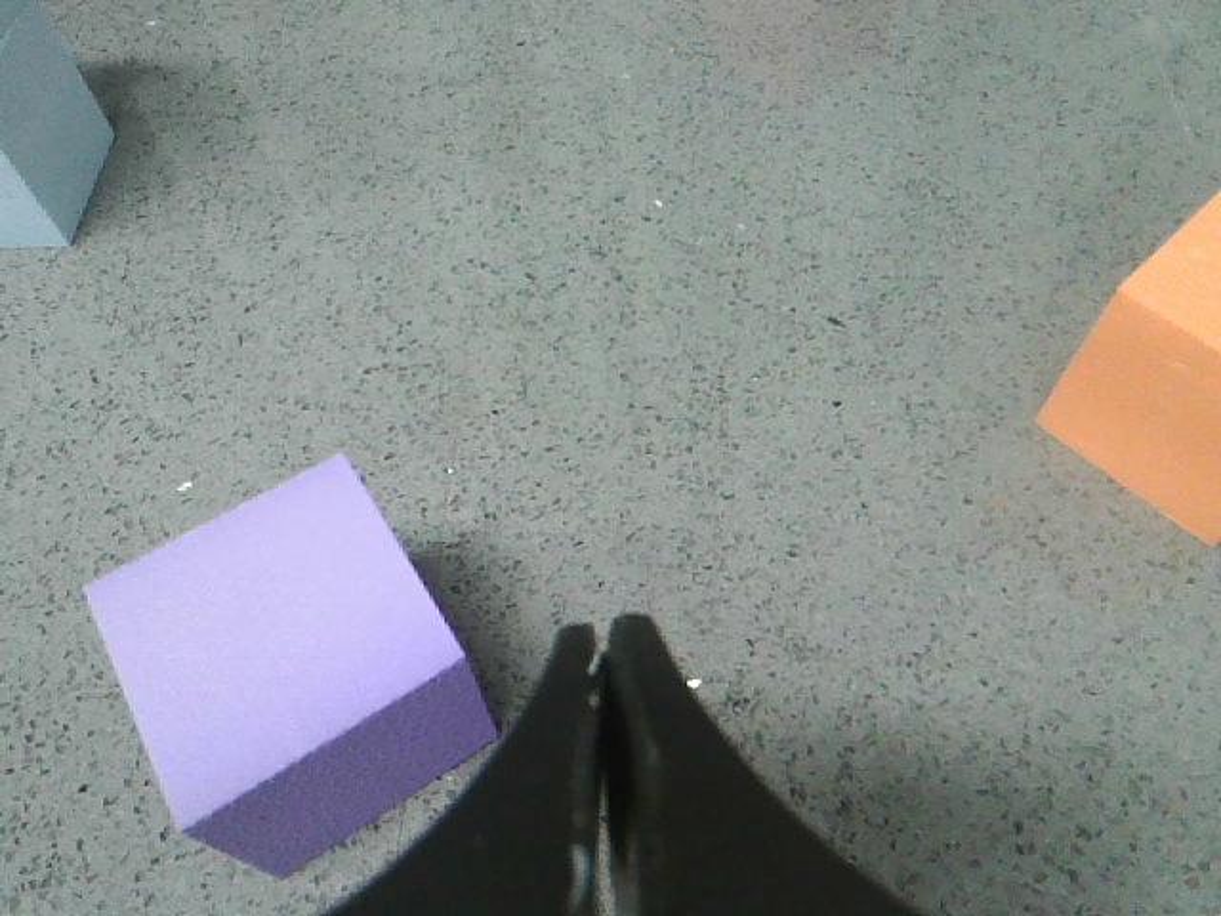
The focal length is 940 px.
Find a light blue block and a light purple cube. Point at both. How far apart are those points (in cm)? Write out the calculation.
Light blue block: at (58, 134), depth ≈ 33.2 cm
Light purple cube: at (290, 663), depth ≈ 19.3 cm
Difference across the image ≈ 19.8 cm
Depth difference = 33.2 - 19.3 = 13.9 cm
Straight-line distance = √(difference across the image² + depth difference²) = √(19.8² + 13.9²) = 24.2 cm
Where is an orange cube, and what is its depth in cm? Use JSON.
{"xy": [1134, 405], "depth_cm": 25.9}
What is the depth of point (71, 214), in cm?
33.8
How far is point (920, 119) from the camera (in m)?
0.37
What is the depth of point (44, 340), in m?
0.32
